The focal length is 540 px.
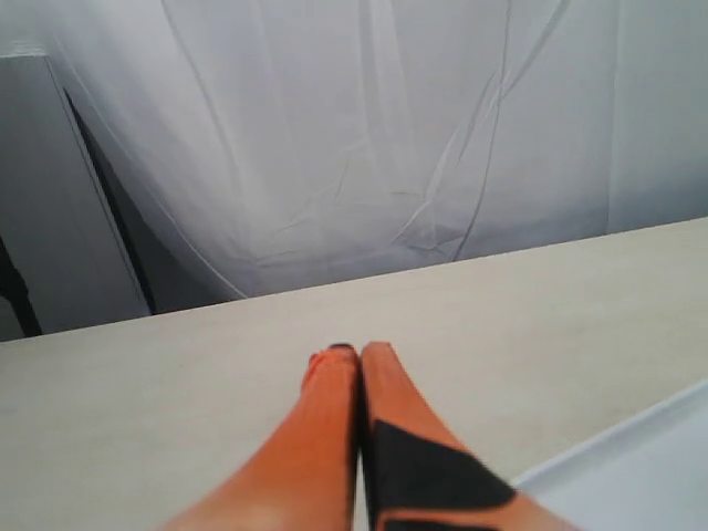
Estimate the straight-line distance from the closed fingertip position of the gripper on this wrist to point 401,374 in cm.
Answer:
2.3

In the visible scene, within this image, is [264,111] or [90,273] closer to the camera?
[264,111]

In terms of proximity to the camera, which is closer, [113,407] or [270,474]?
[270,474]

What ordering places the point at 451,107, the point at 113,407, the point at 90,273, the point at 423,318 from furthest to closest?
1. the point at 90,273
2. the point at 451,107
3. the point at 423,318
4. the point at 113,407

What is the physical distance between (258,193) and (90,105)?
23.3 centimetres

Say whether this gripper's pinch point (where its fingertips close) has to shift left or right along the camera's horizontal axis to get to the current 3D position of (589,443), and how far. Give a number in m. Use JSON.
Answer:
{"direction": "right", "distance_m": 0.179}

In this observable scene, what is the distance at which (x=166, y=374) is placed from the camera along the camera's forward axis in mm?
583

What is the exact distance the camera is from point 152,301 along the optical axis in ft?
3.753

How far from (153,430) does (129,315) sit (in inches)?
27.70

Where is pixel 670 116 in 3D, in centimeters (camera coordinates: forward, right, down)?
(71.3, 41.3, -16.1)

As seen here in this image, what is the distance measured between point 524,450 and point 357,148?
1.337ft

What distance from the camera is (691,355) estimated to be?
1.655ft

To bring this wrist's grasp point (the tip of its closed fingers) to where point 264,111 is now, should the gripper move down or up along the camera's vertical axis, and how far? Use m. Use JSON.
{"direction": "up", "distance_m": 0.189}

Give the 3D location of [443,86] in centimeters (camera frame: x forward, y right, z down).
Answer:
(67.2, 11.1, -19.0)

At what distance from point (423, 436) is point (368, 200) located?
0.656 m

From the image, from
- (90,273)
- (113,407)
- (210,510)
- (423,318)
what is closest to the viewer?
(210,510)

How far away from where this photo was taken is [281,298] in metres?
0.688

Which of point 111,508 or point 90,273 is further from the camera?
point 90,273

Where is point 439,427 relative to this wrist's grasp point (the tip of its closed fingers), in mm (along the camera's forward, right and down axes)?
(-36, 12, -3)

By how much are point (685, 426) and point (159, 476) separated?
1.411 ft

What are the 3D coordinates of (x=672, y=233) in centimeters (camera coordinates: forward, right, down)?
(69.8, 40.5, -0.9)

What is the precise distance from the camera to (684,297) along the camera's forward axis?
1.907ft

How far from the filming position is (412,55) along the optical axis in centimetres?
65.1

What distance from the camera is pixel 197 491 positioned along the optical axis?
44.5 centimetres

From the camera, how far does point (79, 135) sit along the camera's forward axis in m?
0.967

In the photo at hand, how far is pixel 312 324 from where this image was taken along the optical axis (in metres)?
0.628
